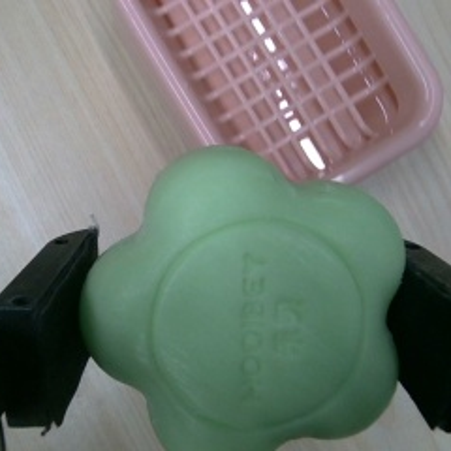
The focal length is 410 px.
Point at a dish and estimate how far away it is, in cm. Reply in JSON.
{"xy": [318, 77], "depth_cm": 16.0}
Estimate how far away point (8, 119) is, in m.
0.176
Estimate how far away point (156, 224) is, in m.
0.073
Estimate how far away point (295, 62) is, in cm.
16.0
